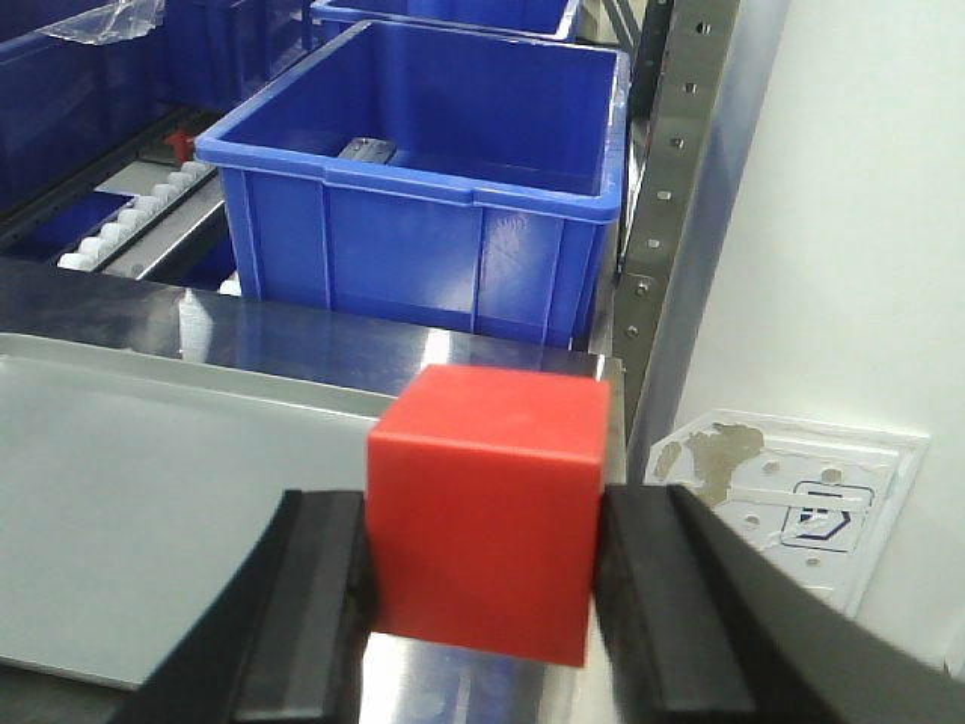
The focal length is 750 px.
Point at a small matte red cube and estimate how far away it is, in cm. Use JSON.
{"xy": [487, 456], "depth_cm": 10.6}
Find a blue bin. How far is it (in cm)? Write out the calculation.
Position in the image: (471, 234)
Edges: (198, 146), (619, 202)
Span in pixels = √((619 - 198)² + (202 - 146)²) = 425 px
Real span ≈ 33.5 cm
Distance from the camera = focal length · real span / span in pixels = 750 · 33.5 / 425 = 59.1 cm
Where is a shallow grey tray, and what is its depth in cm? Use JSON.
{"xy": [148, 466], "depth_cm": 45.5}
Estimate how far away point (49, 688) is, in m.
0.332
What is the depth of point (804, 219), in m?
0.757
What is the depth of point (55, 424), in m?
0.483
